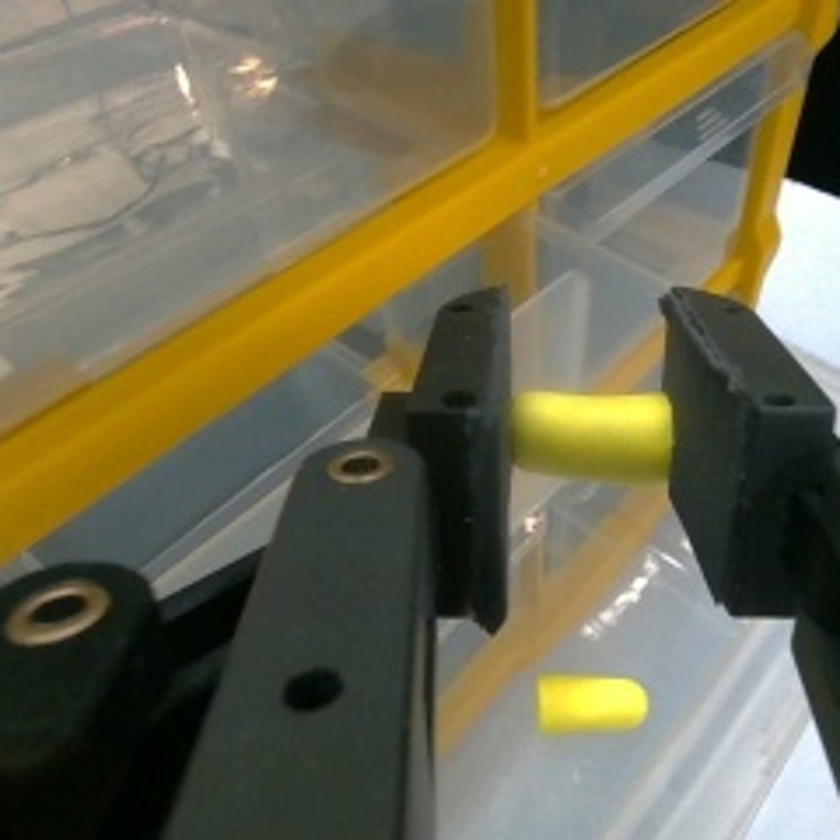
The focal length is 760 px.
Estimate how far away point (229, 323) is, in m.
0.124
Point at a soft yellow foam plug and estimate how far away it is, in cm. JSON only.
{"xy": [600, 439], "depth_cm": 10.0}
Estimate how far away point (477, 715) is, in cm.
28.5
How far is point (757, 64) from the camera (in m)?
0.222
